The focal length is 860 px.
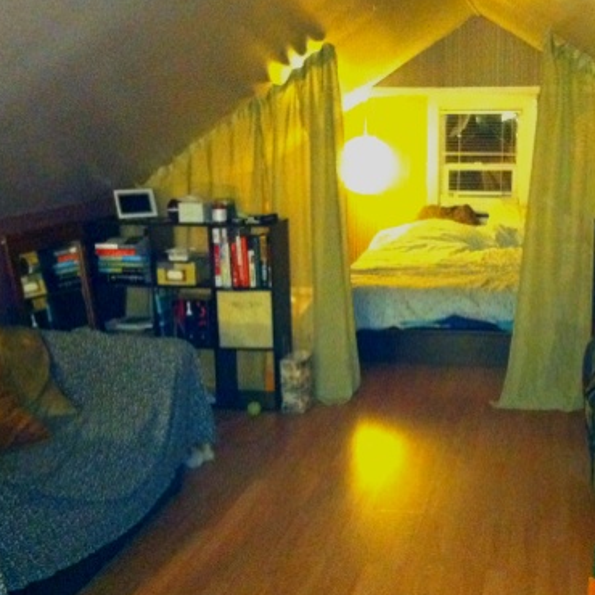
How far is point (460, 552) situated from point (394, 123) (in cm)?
484

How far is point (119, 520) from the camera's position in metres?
2.99

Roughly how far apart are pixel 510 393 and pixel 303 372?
1146 millimetres

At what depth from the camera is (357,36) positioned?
16.7 feet

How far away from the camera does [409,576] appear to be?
9.65 feet

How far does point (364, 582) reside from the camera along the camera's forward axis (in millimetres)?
2918

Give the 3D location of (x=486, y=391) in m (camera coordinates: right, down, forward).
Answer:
(1.09, 0.54, 4.92)

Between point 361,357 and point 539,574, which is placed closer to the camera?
point 539,574

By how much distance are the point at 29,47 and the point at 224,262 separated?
82.8 inches

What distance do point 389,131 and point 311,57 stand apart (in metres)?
2.71

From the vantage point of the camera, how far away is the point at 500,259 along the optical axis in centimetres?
591

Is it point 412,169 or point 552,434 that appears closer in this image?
point 552,434

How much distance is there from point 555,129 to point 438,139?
2776 mm

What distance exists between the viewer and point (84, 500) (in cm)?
280

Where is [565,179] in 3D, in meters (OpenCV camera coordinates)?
(1.42, -0.63, 4.52)

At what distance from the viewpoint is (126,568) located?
311cm

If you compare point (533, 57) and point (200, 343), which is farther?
point (533, 57)

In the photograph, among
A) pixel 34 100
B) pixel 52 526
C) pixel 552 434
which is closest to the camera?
pixel 52 526

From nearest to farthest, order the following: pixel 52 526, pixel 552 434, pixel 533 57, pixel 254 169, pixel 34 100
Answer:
1. pixel 52 526
2. pixel 34 100
3. pixel 552 434
4. pixel 254 169
5. pixel 533 57

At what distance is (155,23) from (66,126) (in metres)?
0.71

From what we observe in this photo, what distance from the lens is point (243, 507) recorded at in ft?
11.7

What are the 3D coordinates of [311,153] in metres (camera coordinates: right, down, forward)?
(0.08, -0.79, 4.79)

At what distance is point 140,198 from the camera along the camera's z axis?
16.2 feet
